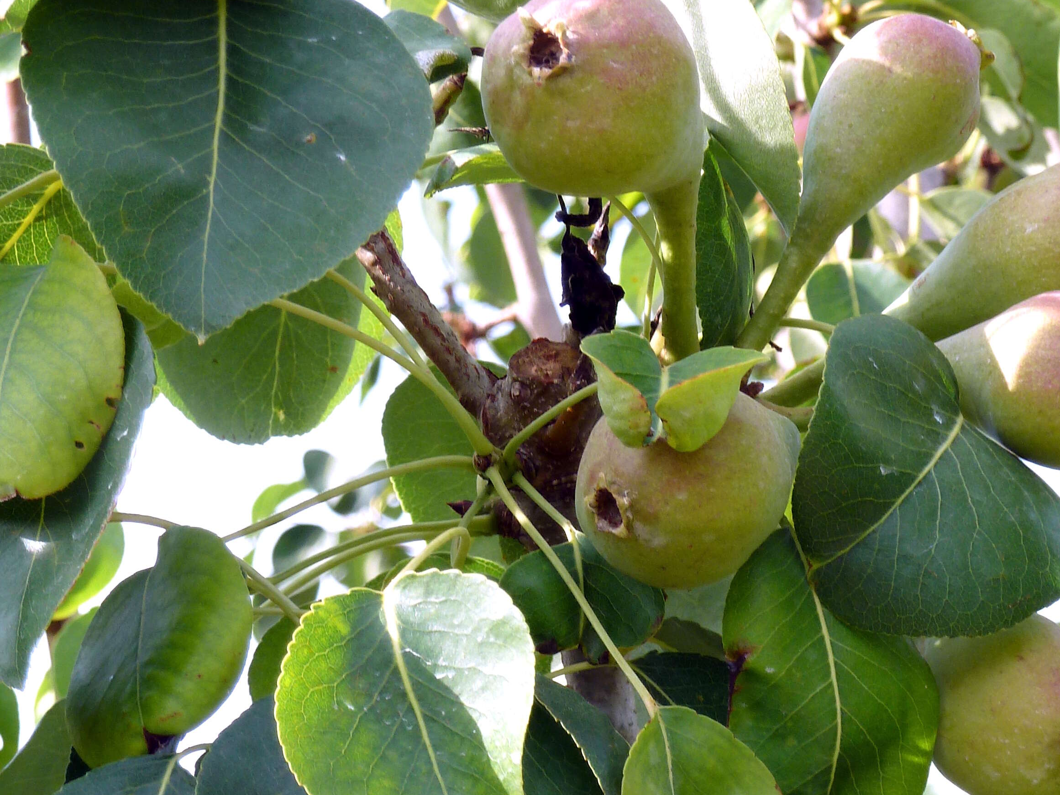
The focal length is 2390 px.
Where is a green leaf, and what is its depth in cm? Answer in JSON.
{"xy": [223, 133], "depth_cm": 31.7}
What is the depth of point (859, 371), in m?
0.317
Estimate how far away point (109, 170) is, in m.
0.307
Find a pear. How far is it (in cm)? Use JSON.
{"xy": [605, 113], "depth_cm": 31.0}
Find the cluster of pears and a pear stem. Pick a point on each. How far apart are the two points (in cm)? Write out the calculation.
Cluster of pears: pixel (972, 302), depth ~ 34.9 cm
Pear stem: pixel (678, 266), depth ~ 34.2 cm
Offset across the image ~ 4.3 cm
Depth offset = 34.9 - 34.2 = 0.7 cm
Straight-line distance = sqrt(offset across the image**2 + depth offset**2) = sqrt(4.3**2 + 0.7**2) = 4.4 cm
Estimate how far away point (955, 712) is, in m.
0.336
